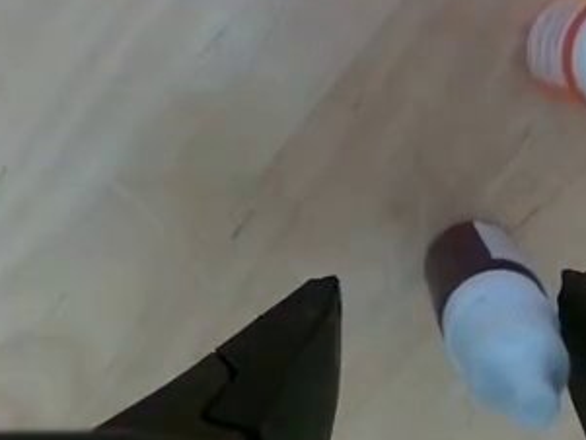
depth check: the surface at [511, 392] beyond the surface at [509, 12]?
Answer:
no
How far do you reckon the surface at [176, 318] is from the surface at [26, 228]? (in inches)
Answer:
1.4 inches
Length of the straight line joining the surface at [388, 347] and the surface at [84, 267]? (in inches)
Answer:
2.6 inches
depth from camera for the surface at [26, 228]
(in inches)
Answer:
5.4 inches
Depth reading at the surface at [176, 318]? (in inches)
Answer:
5.5 inches
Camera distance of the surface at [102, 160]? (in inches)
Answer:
5.1 inches
